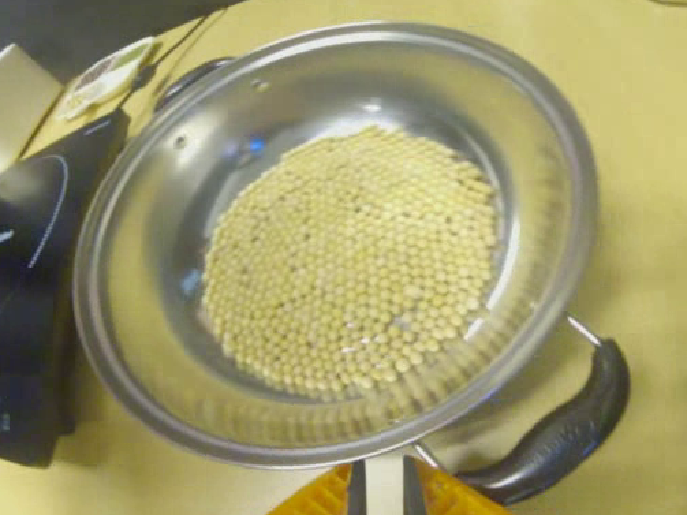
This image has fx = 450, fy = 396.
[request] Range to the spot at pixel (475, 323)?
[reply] 214 millimetres.
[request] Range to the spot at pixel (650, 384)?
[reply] 170 millimetres.
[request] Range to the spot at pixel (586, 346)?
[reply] 192 millimetres.
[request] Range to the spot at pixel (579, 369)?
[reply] 187 millimetres.
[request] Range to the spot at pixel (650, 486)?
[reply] 145 millimetres.
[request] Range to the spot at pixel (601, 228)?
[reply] 218 millimetres.
